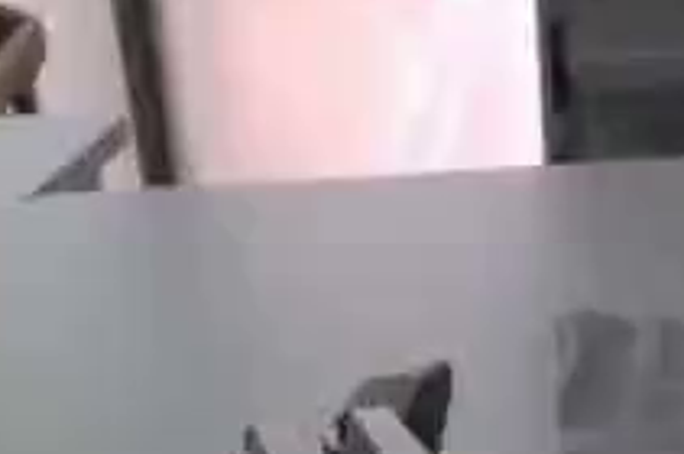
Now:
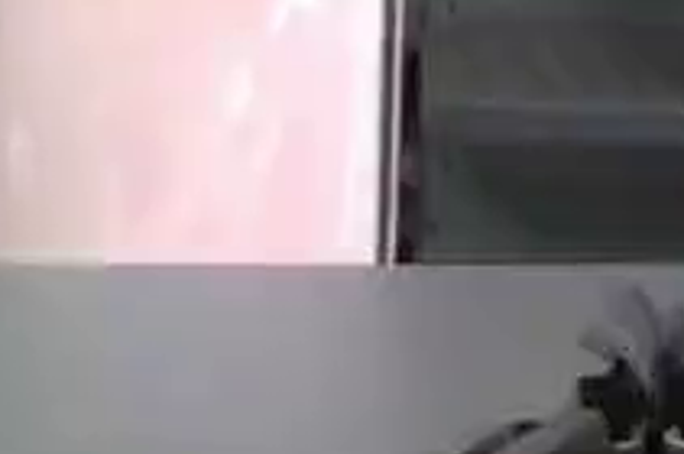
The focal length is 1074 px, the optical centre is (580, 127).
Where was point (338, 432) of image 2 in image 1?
[504, 260]
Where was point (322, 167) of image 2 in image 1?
[497, 130]
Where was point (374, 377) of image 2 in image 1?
[527, 231]
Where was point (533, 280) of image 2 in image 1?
[640, 170]
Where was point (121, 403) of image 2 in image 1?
[368, 252]
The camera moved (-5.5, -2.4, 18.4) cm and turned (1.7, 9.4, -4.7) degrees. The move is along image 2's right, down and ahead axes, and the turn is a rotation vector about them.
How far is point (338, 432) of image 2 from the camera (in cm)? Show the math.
In image 1: (504, 260)
Lens distortion: small
Corrected for the turn = (504, 260) rotated by (-1.7, -9.4, 4.7) degrees = (310, 282)
Parallax in y = 282 - 432 = -150 px
Pixels from centre = 282 - 127 = 155 px
Depth = (focal length * move down - pixels from centre * move ahead) / parallax = (1074 * (-2.4) - 155 * 18.4) / (-150) = (-2577.6 - 2852) / (-150) = -5429.6 / (-150) = 36.2 cm
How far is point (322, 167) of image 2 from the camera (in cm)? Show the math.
In image 1: (497, 130)
Lens distortion: small
Corrected for the turn = (497, 130) rotated by (-1.7, -9.4, 4.7) degrees = (315, 148)
Parallax in y = 148 - 167 = -19 px
Pixels from centre = 148 - 127 = 21 px
Depth = (focal length * move down - pixels from centre * move ahead) / parallax = (1074 * (-2.4) - 21 * 18.4) / (-19) = (-2577.6 - 386.4) / (-19) = -2964 / (-19) = 156.0 cm
